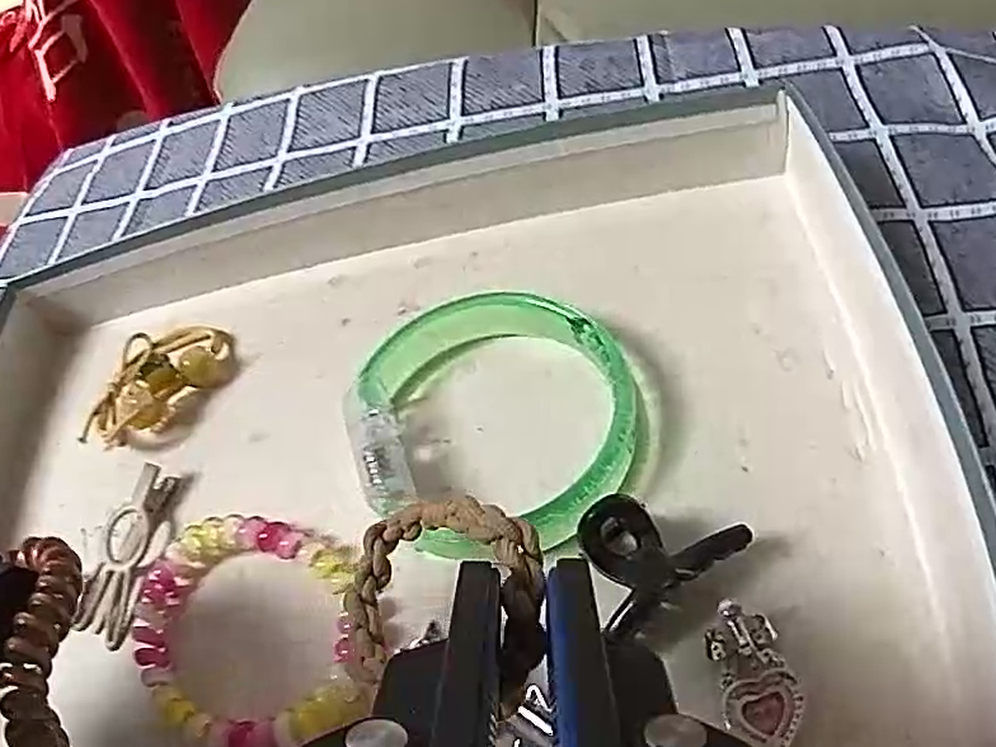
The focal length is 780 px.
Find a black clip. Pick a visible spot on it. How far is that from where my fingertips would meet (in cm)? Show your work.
Where the fingertips would meet: at (521, 607), depth ≈ 12.9 cm
Black clip: at (652, 554), depth ≈ 15.8 cm
Ahead = object depth - fingertip depth = 15.8 - 12.9 = 2.9 cm
Right of the fingertips ≈ 2.7 cm
Down from the fingertips ≈ -0.3 cm
Straight-line distance = √(ahead² + right² + down²) = √(2.9² + 2.7² + (-0.3)²) = 4.0 cm
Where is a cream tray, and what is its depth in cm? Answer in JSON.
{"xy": [893, 363], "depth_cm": 17.0}
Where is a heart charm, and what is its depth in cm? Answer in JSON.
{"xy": [760, 687], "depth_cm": 14.9}
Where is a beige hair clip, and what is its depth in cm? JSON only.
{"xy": [131, 541], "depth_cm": 20.5}
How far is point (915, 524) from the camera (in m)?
0.162
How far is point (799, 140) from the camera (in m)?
0.210
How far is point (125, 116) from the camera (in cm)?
72.4
